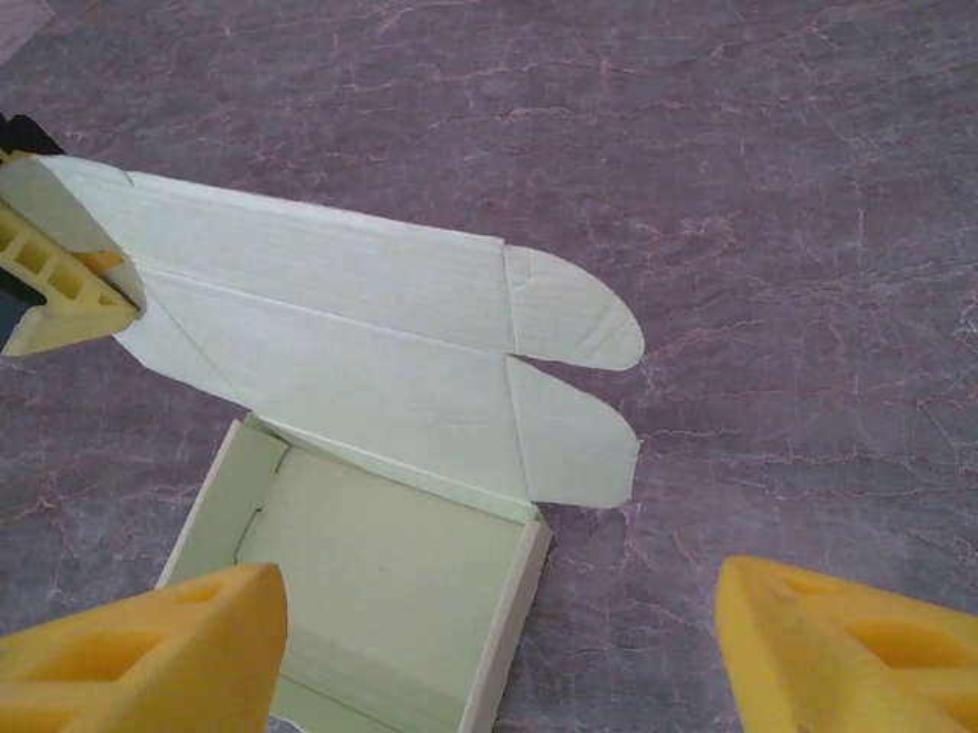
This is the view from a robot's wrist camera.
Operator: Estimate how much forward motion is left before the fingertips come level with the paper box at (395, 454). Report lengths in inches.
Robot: 5.8
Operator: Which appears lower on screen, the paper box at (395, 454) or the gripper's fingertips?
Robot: the gripper's fingertips
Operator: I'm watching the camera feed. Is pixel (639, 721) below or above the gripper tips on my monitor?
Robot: below
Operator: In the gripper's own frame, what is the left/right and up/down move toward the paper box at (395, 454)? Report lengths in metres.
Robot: left: 0.044, then down: 0.077
